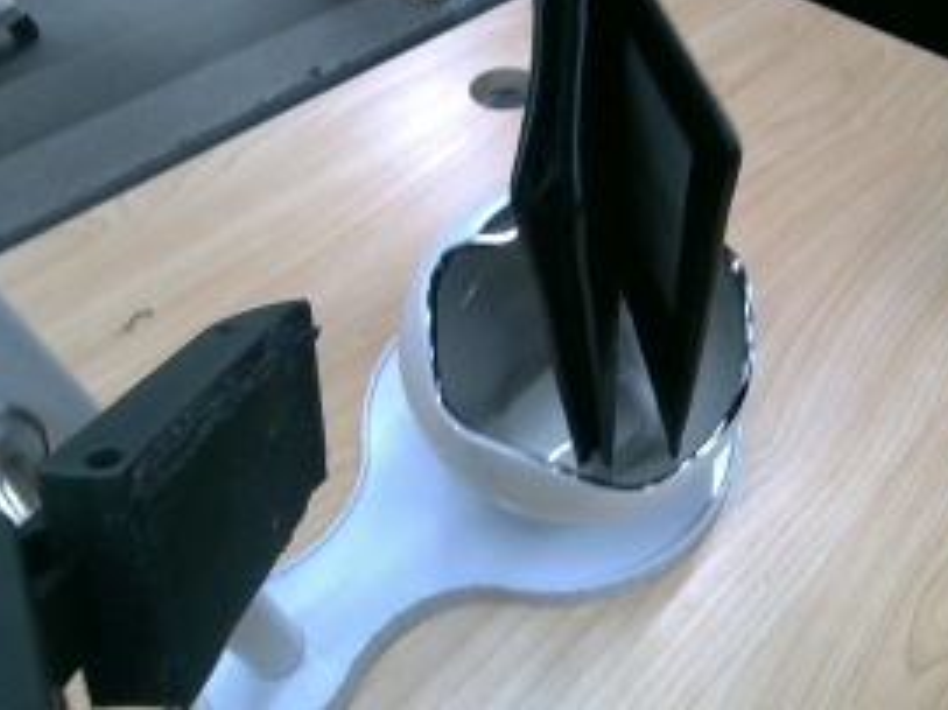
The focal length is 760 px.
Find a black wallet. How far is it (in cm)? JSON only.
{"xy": [627, 155], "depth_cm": 22.4}
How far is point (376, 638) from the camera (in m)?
0.28
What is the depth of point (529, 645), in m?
0.29
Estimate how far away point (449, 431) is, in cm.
25.1
